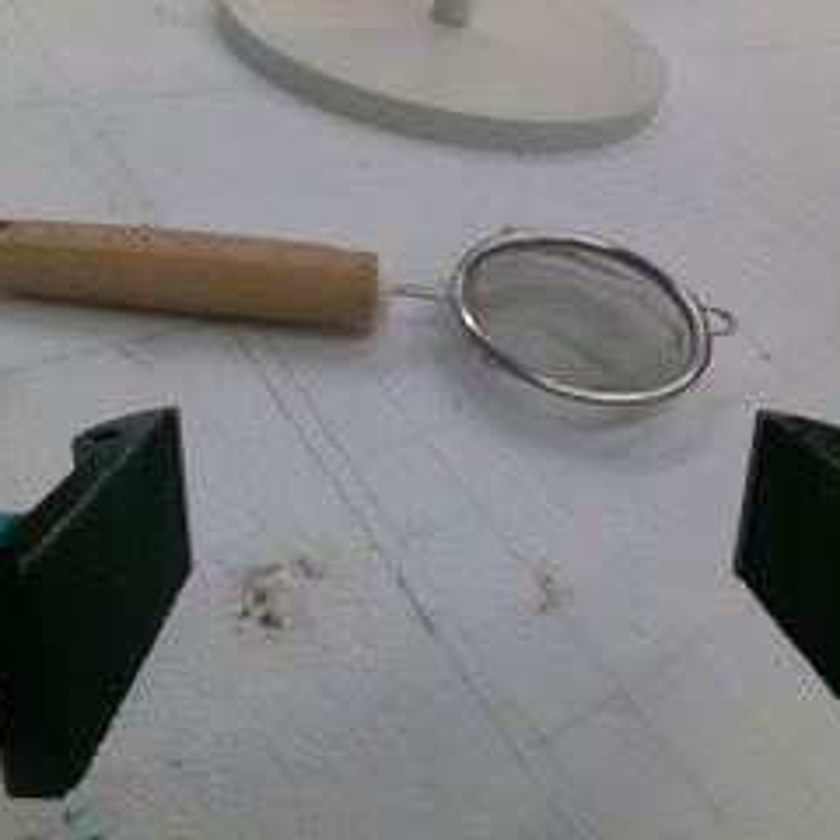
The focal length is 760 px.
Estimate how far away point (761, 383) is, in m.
0.218
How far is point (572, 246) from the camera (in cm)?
23.7
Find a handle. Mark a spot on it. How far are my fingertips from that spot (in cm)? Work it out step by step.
Where the fingertips would meet: at (457, 470), depth: about 11.4 cm
Handle: at (99, 264), depth: about 18.5 cm
Ahead = object depth - fingertip depth = 18.5 - 11.4 = 7.1 cm
Right of the fingertips: about -8.1 cm
Down from the fingertips: about -4.6 cm
Distance = sqrt(ahead^2 + right^2 + down^2) = sqrt(7.1^2 + (-8.1)^2 + (-4.6)^2) = 11.7 cm
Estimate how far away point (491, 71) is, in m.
0.318
